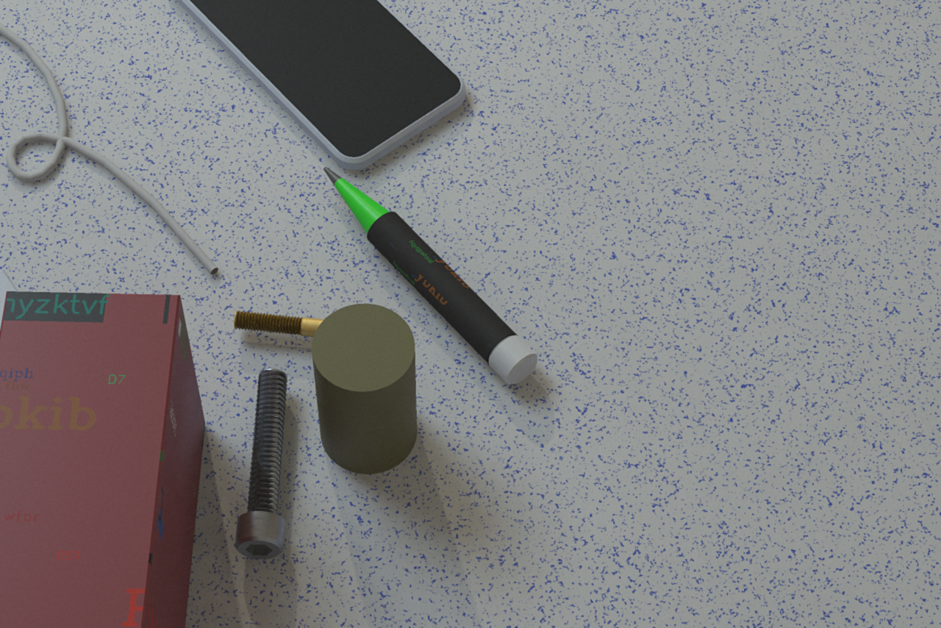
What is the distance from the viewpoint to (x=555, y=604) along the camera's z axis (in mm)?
814

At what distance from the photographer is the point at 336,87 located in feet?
3.072

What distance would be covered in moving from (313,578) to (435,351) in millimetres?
112

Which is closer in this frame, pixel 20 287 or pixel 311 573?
pixel 311 573

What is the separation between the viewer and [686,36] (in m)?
0.964

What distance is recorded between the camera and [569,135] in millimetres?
934

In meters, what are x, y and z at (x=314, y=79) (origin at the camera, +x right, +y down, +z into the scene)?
(-0.069, -0.103, 0.939)

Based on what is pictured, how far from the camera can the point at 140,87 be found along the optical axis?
37.24 inches

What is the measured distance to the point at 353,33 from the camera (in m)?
0.953

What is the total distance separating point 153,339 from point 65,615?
109mm

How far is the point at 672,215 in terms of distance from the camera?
35.88 inches

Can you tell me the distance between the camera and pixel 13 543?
719 mm

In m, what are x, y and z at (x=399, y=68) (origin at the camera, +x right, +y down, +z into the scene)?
(-0.031, -0.109, 0.943)

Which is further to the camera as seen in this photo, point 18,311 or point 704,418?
point 704,418

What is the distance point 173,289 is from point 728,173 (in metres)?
0.243

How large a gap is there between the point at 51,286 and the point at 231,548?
0.146 meters
